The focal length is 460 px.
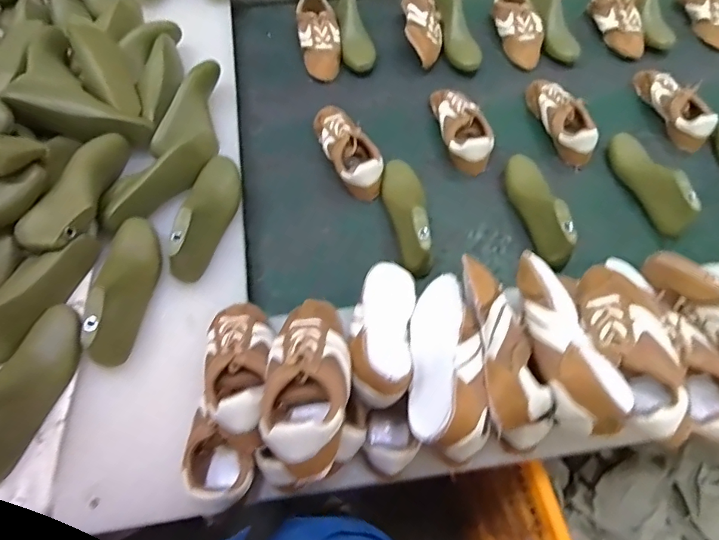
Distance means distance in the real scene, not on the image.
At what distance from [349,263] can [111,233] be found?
37.6 centimetres

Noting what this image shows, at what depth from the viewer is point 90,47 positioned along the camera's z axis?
0.80 meters

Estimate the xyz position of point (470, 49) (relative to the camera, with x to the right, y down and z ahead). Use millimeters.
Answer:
(243, -483, 1025)

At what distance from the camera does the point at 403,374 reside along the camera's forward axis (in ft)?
1.69

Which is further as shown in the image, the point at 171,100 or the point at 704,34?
the point at 704,34

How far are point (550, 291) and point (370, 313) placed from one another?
21.8 cm

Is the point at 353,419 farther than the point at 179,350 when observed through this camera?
No

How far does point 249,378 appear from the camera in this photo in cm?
55.6

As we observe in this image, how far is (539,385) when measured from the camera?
51.7cm

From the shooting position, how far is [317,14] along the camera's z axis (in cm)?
102.1

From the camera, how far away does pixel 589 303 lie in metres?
0.60

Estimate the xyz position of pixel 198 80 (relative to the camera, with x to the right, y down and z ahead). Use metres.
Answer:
(-0.290, -0.342, 0.829)

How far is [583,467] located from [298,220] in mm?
645

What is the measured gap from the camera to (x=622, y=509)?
0.74 metres

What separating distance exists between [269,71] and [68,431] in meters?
0.79

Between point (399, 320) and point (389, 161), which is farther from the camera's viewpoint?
point (389, 161)

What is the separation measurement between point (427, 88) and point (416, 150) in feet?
0.63

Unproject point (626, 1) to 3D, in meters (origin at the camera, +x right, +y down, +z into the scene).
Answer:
(0.619, -0.623, 1.096)

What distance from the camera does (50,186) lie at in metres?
0.67

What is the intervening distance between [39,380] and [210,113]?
1.715ft

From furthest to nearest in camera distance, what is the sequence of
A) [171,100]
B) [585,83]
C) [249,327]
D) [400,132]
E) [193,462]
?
[585,83], [400,132], [171,100], [249,327], [193,462]

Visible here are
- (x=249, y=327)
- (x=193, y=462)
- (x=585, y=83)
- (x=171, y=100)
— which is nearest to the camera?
(x=193, y=462)

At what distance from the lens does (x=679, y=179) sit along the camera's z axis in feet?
2.67
